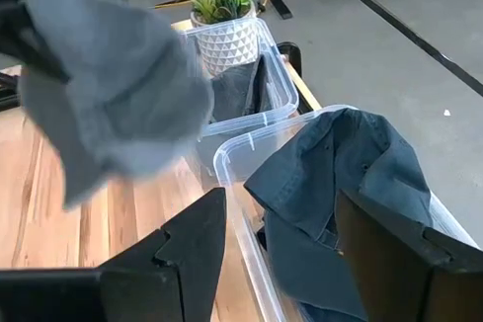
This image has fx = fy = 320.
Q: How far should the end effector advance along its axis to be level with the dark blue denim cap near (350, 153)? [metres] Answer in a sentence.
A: Depth-wise, along the approach, the dark blue denim cap near (350, 153) lies in front of the fingers by 0.22 m.
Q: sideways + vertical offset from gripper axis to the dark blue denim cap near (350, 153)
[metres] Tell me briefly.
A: You'd move 0.09 m to the right and 0.07 m down.
